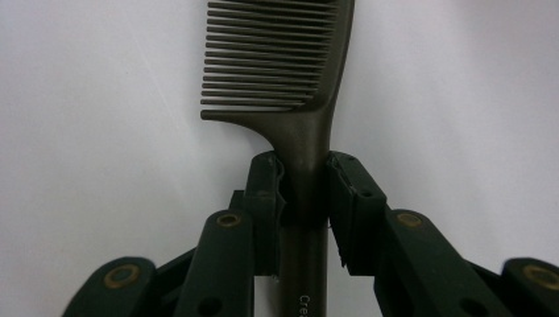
The surface at <371, 266> and the handle seen at <306, 178>: distance (m)? Roughly is fine. Return JSON.
Answer:
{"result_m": 0.03}
Who's closer to the camera, the surface at <25, 223> or the surface at <261, 209>? Return JSON.
Answer:
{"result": "surface at <261, 209>"}
From this vantage point, how far off is the handle seen at <306, 178> (m)? Roughly is fine. Return JSON.
Answer:
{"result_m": 0.09}
How far from the surface at <25, 223> is the surface at <261, 209> (m)? Roughly is fine. Return JSON.
Answer:
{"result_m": 0.09}
